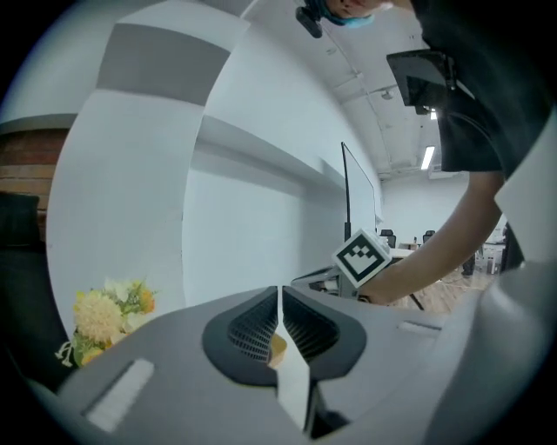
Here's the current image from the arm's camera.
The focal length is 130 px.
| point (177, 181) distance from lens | 0.29 m |
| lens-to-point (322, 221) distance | 1.10 m |
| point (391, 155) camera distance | 2.68 m |
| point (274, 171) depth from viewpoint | 0.76 m |
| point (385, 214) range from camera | 3.73 m |
